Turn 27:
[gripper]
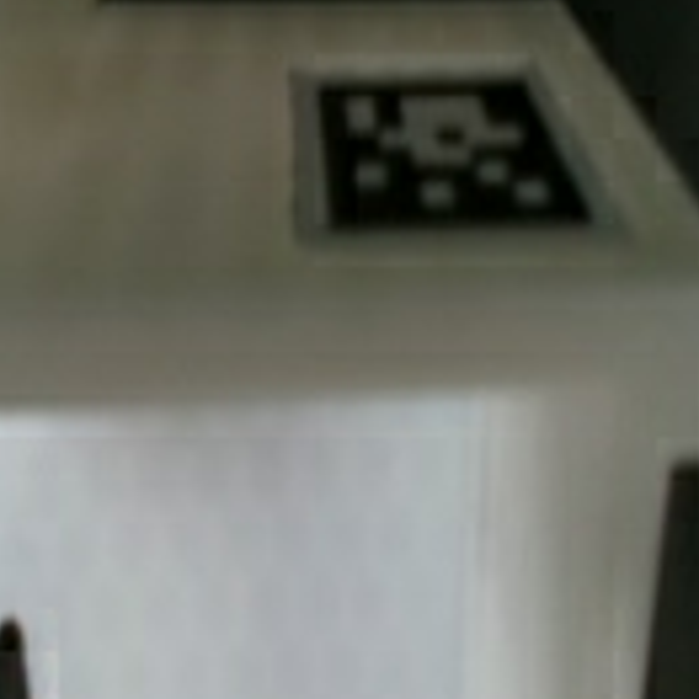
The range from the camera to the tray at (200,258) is 59 millimetres.
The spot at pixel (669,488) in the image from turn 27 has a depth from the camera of 112 millimetres.
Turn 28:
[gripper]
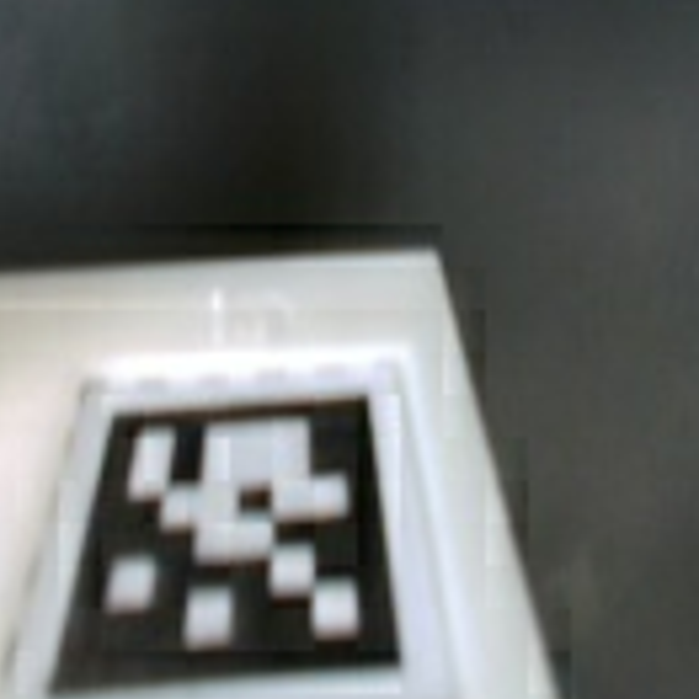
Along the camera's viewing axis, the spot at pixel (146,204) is 107 millimetres out.
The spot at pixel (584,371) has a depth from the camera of 117 millimetres.
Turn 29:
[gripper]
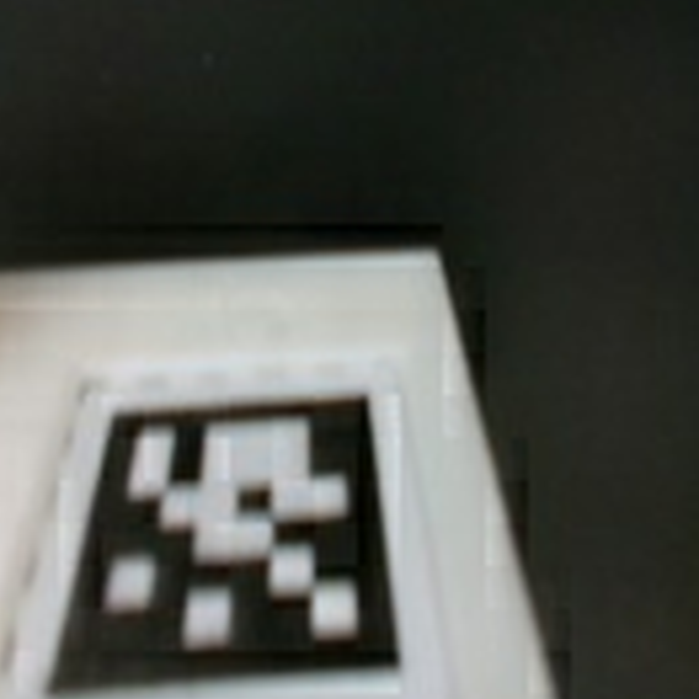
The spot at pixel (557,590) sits 109 millimetres from the camera.
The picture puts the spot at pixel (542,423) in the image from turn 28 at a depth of 119 millimetres.
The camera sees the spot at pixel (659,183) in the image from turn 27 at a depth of 66 millimetres.
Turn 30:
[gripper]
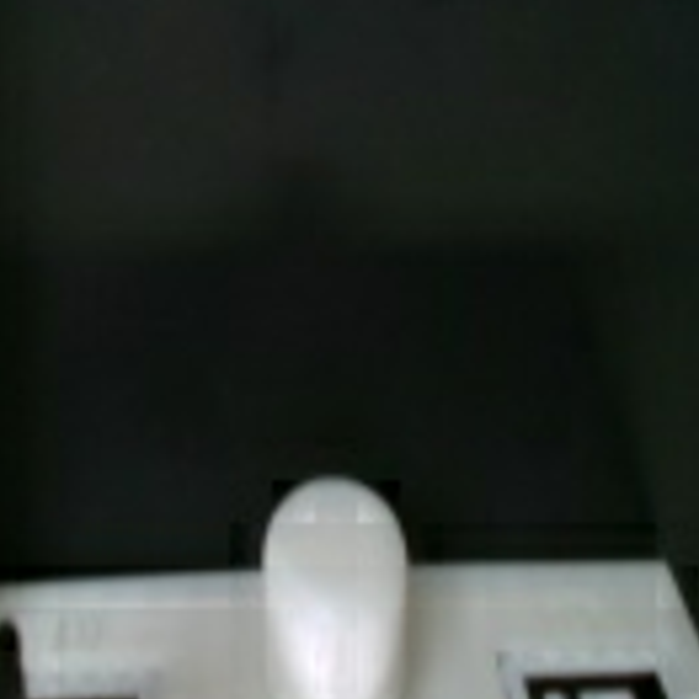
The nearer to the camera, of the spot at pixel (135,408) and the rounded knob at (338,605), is the rounded knob at (338,605).
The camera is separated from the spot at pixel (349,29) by 120 millimetres.
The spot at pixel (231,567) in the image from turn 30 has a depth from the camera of 141 millimetres.
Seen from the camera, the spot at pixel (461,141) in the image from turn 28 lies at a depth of 108 millimetres.
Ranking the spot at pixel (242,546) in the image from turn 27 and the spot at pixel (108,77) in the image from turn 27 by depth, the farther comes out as the spot at pixel (242,546) in the image from turn 27.
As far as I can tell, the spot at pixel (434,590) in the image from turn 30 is 139 millimetres from the camera.
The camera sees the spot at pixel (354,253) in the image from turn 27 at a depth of 60 millimetres.
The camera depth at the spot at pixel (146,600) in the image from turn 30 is 136 millimetres.
